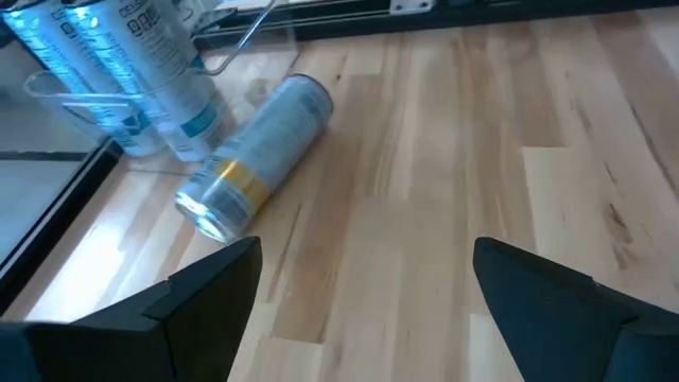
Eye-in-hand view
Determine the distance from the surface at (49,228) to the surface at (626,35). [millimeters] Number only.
590
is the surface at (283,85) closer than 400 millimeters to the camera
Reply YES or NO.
YES
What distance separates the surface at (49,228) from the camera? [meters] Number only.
0.318
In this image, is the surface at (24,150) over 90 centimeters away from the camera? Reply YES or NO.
YES
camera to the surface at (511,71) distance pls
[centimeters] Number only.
34.2
